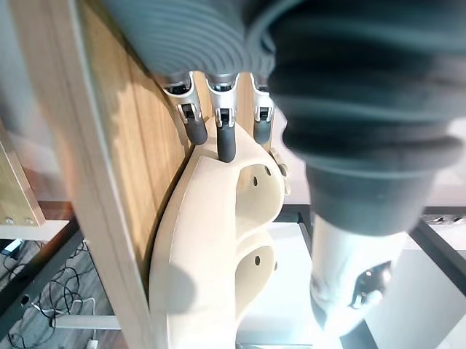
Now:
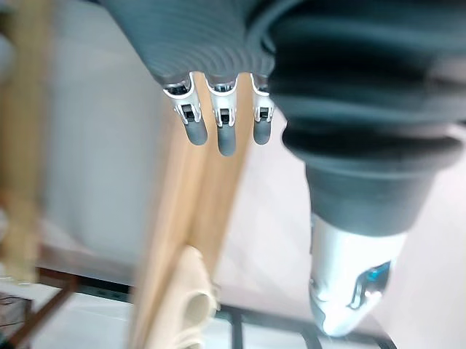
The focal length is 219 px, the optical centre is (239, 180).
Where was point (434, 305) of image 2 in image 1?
out of view
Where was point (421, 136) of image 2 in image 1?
on the gripper
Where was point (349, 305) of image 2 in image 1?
on the gripper
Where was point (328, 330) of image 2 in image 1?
on the gripper
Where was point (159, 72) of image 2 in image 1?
on the gripper
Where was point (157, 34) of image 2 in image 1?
on the gripper
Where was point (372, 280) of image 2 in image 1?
on the gripper
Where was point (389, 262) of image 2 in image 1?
on the gripper
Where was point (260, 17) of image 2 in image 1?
on the gripper
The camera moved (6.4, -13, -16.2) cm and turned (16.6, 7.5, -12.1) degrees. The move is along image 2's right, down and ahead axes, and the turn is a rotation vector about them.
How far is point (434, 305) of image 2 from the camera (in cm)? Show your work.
In image 1: out of view, so can't triangulate
Estimated depth ~ 55.8 cm
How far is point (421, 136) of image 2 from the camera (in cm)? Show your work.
In image 1: it moves with the camera, so can't triangulate
Estimated depth ~ 4.7 cm
